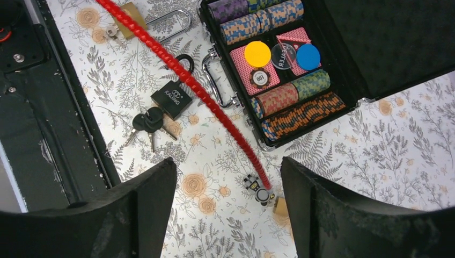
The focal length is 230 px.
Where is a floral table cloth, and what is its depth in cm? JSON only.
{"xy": [383, 149], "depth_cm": 46.3}
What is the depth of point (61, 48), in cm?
40.6
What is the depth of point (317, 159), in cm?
44.2
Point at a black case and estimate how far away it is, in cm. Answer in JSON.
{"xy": [381, 40], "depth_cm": 38.6}
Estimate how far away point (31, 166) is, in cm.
37.3
